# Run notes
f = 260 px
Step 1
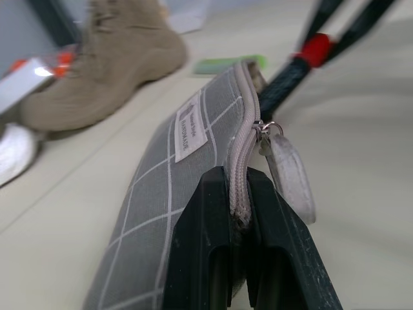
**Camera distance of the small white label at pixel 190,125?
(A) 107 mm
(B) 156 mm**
B

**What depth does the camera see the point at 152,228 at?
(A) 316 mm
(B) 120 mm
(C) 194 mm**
B

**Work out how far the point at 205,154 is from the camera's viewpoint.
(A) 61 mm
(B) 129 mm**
B

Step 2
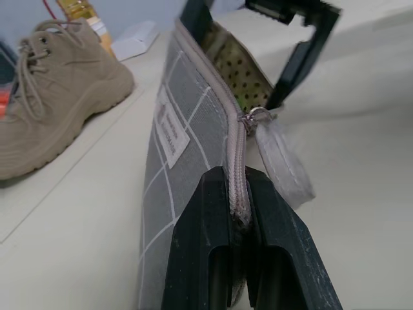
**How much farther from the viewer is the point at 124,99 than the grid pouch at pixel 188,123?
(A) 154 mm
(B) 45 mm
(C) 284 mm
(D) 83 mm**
C

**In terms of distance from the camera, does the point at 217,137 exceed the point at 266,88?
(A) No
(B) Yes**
A

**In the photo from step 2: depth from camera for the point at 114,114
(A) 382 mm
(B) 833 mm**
A

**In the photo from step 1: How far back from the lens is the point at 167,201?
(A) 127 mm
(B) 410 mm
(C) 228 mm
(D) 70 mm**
A

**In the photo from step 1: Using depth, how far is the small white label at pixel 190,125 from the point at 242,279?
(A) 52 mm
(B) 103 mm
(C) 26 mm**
B

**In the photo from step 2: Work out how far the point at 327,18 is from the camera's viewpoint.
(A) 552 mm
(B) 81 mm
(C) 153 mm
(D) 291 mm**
C

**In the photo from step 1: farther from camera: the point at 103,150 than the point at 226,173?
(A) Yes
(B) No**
A

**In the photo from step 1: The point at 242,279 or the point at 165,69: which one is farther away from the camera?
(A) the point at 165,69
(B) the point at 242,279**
A

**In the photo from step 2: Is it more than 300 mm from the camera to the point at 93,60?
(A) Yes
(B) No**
A

